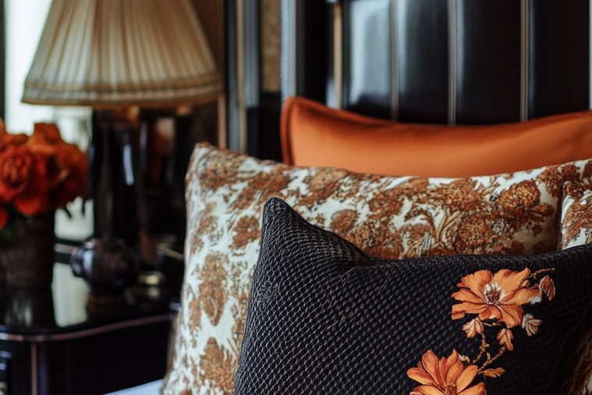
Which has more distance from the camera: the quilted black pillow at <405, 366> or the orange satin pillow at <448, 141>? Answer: orange satin pillow
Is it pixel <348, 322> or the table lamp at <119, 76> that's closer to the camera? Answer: pixel <348, 322>
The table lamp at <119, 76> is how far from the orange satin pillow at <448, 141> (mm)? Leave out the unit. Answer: 746
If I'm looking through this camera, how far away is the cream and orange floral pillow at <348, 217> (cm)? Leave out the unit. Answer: 229.8
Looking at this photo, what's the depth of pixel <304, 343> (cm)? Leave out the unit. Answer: 204.7
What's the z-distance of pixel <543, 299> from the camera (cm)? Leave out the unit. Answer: 197.1
